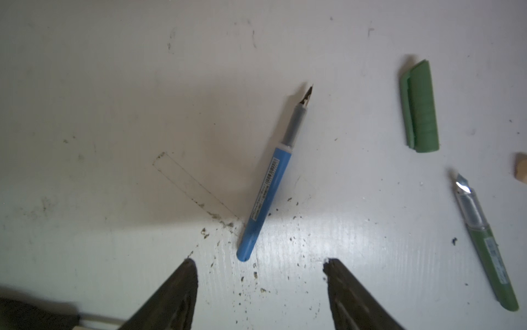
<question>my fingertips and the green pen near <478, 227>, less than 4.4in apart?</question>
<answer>no</answer>
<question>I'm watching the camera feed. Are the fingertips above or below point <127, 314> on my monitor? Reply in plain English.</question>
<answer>The fingertips appear above point <127, 314> in the camera image.</answer>
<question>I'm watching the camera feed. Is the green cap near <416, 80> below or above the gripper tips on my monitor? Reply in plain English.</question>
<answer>The green cap near <416, 80> appears above the gripper tips in the image.</answer>
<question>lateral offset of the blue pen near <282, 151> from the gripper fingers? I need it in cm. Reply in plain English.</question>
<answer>The TCP must translate sideways to align with the blue pen near <282, 151>, by 1.5cm to the right.</answer>
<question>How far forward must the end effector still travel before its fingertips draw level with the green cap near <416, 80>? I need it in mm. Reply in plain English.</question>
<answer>Counting only the direction the gripper points, the green cap near <416, 80> is ahead of the jaw tips by 72mm.</answer>
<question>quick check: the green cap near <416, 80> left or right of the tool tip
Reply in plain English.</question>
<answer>Horizontally, the green cap near <416, 80> is offset from the gripper to the right.</answer>
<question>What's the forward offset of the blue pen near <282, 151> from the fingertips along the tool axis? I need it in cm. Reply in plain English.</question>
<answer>In the gripper's forward direction, the gap from the tips to the blue pen near <282, 151> measures 5.8cm.</answer>
